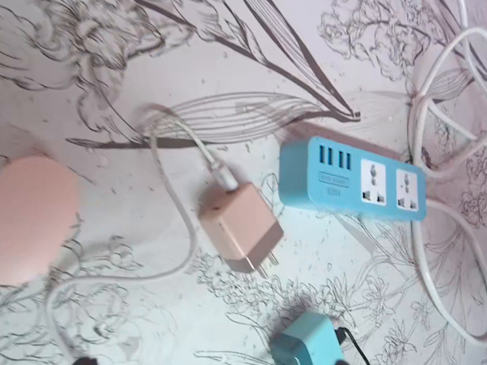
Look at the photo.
Prompt: Give your best guess for how wide the blue power strip near (334, 177) is. (Unit: centimeters) No need to be exact.
Response: 5

Prompt: how far is the pink headset case near (18, 228) from the blue power strip near (334, 177) in real life
(Unit: centimeters) No need to be exact.
Response: 22

Prompt: Which of the pink headset case near (18, 228) and the blue power strip near (334, 177) is at the greater distance from the camera?
Response: blue power strip

